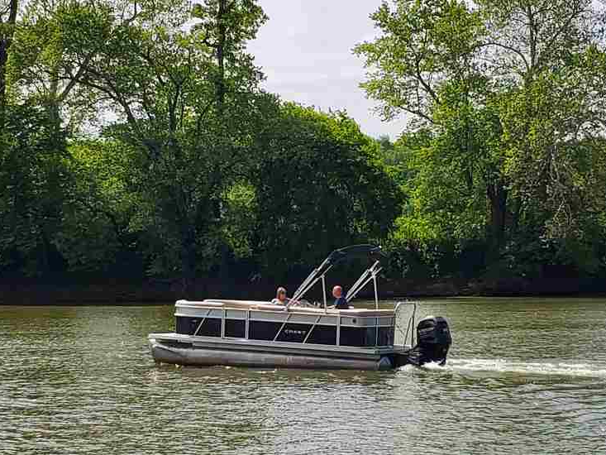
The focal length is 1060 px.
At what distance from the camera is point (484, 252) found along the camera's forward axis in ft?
249

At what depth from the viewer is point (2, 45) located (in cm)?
7144

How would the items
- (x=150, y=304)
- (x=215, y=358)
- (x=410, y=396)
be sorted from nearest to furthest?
(x=410, y=396), (x=215, y=358), (x=150, y=304)

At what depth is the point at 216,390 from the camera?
28.0 m

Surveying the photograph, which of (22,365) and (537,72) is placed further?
(537,72)

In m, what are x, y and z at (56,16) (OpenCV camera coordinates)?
(-16.02, -13.74, 68.43)

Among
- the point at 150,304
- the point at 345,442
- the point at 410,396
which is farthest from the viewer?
the point at 150,304

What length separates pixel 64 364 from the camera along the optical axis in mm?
33318

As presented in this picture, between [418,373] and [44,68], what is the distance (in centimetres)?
4574

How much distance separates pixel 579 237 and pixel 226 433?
5247 cm

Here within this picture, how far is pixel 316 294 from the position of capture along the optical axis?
2713 inches

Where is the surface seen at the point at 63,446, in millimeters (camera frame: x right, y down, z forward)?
(-4762, 4345, 20901)

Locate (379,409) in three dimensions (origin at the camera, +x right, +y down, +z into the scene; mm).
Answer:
(1786, 4265, 24913)

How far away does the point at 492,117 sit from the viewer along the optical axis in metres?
74.5

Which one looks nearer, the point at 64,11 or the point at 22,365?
the point at 22,365

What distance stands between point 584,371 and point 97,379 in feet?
45.5

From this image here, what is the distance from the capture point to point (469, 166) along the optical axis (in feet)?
248

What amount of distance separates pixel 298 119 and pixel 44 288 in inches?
804

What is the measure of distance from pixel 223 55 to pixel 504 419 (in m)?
50.5

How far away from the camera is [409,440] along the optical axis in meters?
21.5

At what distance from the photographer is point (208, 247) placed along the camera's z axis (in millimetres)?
67993

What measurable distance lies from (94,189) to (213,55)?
1190 cm

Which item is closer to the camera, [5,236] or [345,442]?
[345,442]
